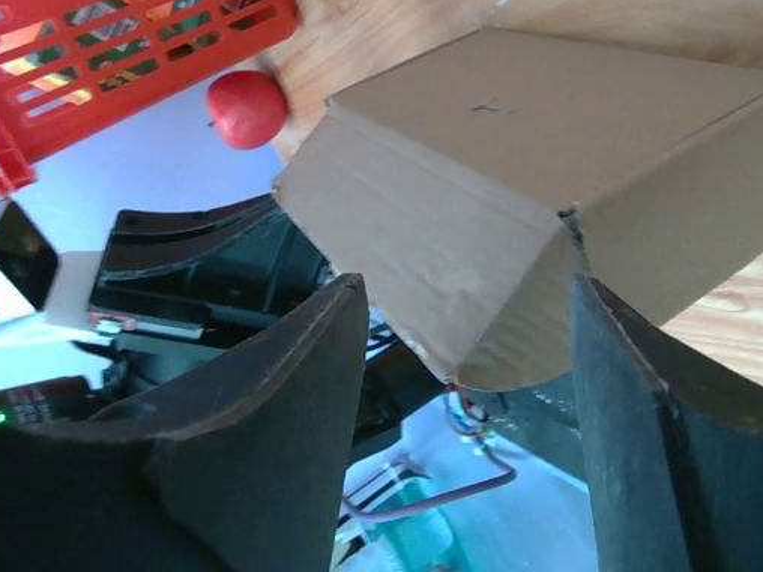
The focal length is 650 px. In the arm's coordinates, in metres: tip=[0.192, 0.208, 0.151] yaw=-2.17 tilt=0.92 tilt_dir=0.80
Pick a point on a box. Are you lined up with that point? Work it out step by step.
Box: pixel (538, 159)
Spot straight below the gripper: (499, 253)
Offset right in the picture ≈ -0.018 m (as if seen from straight overhead; perspective puts the point's pixel right of the landing spot)
Offset up in the picture ≈ 0.003 m
Picture right, in the arm's axes = (cos(yaw), sin(yaw)) = (cos(-2.17), sin(-2.17)) = (-0.564, -0.826)
Picture up, in the arm's axes = (-sin(yaw), cos(yaw)) = (0.826, -0.564)
Move = offset right × picture right + offset up × picture up = -0.018 × (-0.564, -0.826) + 0.003 × (0.826, -0.564) = (0.013, 0.013) m
Target = tip + move = (0.192, 0.208) + (0.013, 0.013) = (0.205, 0.221) m
Length of the move = √(0.013² + 0.013²) = 0.018 m
Lined up (within 0.02 m)? 0.018 < 0.02, so yes
